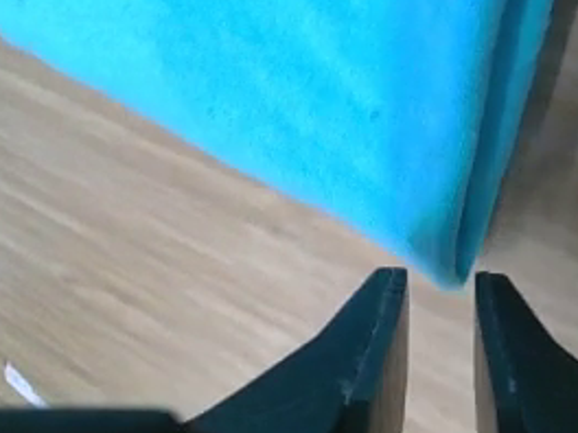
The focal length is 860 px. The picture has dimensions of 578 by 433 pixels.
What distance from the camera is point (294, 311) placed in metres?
0.214

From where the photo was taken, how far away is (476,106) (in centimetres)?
12.6

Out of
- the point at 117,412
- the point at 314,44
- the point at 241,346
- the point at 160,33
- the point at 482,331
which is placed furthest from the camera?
the point at 241,346

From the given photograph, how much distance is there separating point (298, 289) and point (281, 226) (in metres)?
0.017

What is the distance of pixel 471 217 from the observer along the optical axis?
14.2 centimetres

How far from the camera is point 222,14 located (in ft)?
0.492

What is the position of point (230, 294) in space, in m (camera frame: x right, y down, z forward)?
(-0.014, 0.020, 0.230)

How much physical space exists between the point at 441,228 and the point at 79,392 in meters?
0.211

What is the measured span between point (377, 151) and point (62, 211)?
0.154 metres

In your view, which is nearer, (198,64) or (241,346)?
(198,64)

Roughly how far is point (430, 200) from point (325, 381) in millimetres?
54

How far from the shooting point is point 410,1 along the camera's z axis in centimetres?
12.5

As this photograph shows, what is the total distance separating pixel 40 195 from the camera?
278 mm

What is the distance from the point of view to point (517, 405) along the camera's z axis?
8.3 cm

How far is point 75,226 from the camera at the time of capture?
0.271 metres

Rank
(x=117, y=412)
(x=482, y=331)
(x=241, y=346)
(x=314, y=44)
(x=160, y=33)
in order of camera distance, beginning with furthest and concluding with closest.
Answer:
(x=241, y=346), (x=160, y=33), (x=314, y=44), (x=482, y=331), (x=117, y=412)

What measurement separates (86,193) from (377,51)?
14.5 centimetres

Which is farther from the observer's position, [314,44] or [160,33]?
[160,33]

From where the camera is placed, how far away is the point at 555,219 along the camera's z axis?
0.149 m

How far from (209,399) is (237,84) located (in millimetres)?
131

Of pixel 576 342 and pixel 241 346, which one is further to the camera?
pixel 241 346

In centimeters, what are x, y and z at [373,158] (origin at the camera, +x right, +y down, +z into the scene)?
(1.4, -1.0, 14.3)

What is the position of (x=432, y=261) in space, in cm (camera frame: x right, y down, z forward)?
(2.5, 0.8, 14.6)
